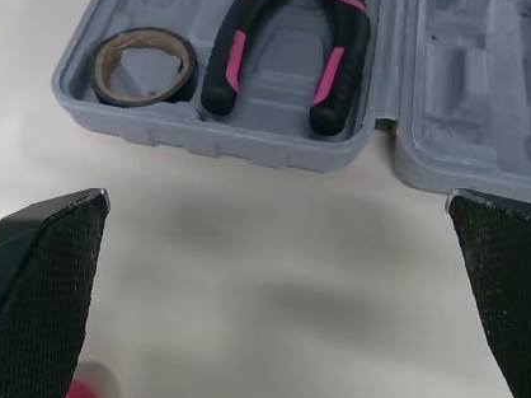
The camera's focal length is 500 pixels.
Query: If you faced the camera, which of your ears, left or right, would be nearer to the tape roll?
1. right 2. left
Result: 1. right
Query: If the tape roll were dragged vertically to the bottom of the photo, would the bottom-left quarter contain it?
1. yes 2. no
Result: 1. yes
